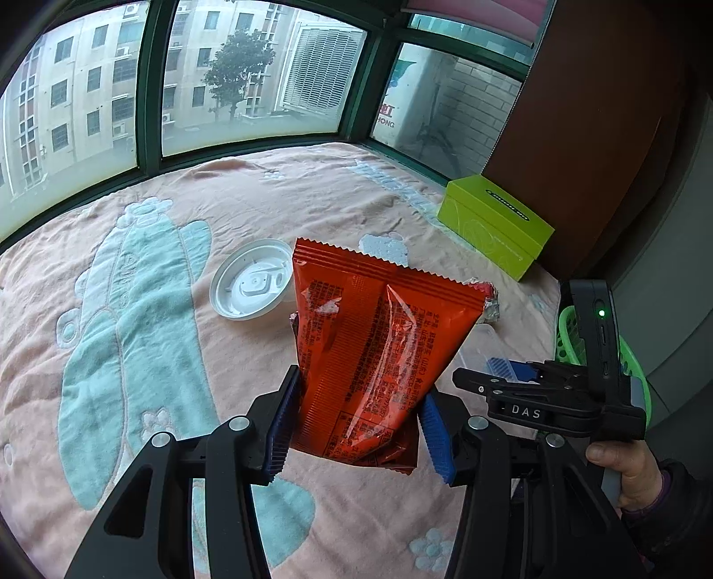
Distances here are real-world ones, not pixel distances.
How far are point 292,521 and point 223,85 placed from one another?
2.360 ft

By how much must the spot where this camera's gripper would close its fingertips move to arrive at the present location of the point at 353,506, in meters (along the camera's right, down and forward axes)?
(-0.001, 0.116, 0.032)

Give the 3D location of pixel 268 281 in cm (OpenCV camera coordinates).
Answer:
(-8.5, -2.1, 25.9)

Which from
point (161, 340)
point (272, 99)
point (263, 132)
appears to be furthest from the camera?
point (263, 132)

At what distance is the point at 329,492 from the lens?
6.55 inches

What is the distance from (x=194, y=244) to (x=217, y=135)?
1.257 feet

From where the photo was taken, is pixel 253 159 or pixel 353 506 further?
pixel 253 159

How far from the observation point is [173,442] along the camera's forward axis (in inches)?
2.44

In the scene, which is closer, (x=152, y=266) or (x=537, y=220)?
(x=152, y=266)

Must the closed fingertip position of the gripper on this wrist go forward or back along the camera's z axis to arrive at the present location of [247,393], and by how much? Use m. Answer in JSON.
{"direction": "forward", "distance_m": 0.074}

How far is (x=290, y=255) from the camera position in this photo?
0.844 feet

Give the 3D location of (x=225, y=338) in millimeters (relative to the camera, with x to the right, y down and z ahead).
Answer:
(-121, 33, 233)

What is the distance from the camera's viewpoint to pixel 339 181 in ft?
1.70

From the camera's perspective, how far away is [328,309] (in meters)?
0.09

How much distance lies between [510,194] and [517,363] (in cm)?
43.4

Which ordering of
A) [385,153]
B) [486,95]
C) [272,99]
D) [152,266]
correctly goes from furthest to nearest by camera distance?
[486,95]
[385,153]
[272,99]
[152,266]

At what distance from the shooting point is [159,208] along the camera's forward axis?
333 millimetres

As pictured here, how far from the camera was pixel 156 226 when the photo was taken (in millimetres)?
305

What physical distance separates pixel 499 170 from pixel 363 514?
634 millimetres

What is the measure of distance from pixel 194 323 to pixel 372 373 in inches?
8.39

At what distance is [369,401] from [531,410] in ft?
0.40

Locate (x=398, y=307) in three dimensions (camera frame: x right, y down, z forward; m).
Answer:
(0.014, 0.001, 0.088)

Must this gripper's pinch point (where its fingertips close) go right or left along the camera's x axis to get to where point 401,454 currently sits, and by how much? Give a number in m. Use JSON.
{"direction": "right", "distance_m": 0.020}

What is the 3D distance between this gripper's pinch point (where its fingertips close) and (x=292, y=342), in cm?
13.3

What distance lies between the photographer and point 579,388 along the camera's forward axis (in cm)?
13.4

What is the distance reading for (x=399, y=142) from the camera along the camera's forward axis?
963mm

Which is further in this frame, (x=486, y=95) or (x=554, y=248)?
(x=486, y=95)
